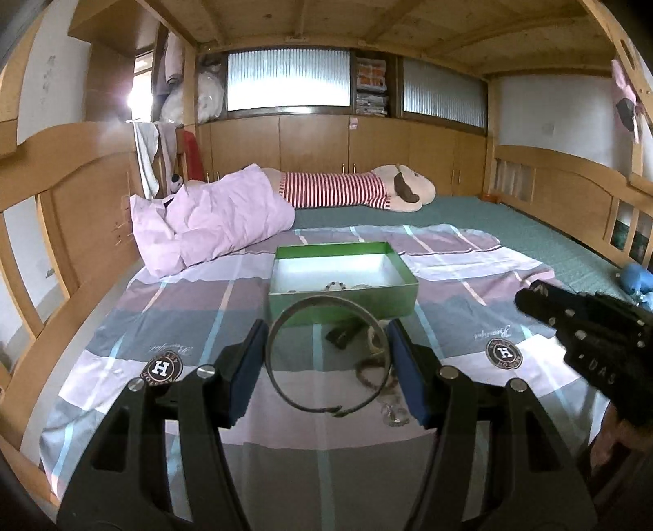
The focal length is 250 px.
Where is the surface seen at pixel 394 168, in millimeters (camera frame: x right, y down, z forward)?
(352, -462, 1201)

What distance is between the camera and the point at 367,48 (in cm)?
101.7

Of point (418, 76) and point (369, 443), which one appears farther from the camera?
point (418, 76)

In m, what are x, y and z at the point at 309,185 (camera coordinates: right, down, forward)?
(-0.077, -0.345, 1.143)

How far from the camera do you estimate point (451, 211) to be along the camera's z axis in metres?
1.151

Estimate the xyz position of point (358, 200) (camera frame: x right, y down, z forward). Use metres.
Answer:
(0.156, -0.279, 1.173)

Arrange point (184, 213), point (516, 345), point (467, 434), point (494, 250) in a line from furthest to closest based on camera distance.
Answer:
1. point (494, 250)
2. point (184, 213)
3. point (516, 345)
4. point (467, 434)

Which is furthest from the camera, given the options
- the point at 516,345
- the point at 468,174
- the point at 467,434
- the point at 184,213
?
the point at 468,174

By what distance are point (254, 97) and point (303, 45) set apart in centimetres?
41.3

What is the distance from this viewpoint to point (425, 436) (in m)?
0.240

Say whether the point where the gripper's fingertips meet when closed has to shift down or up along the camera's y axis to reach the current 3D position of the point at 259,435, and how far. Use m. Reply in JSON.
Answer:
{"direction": "down", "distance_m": 0.186}

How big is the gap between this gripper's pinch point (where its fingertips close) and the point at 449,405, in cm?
8.3

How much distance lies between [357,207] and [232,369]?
1144 mm

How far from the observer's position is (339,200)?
3.817ft

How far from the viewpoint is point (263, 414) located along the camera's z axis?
27.8 cm

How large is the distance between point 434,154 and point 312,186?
0.853m

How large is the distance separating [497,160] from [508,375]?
1680 millimetres

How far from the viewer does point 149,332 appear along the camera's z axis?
0.395 m

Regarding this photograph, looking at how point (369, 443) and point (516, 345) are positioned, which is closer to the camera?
point (369, 443)

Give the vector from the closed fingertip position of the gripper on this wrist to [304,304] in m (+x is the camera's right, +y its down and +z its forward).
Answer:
(-0.012, -0.009, 0.007)

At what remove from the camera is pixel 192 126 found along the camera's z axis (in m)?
1.040

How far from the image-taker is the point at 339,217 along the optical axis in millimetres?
1040

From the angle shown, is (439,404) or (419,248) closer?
(439,404)

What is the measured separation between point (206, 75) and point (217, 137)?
1.315ft

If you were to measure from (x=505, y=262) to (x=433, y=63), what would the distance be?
4.222 ft

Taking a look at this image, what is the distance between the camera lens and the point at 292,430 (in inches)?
10.28

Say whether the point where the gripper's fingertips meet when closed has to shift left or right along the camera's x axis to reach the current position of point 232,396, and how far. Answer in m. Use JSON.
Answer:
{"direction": "left", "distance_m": 0.029}
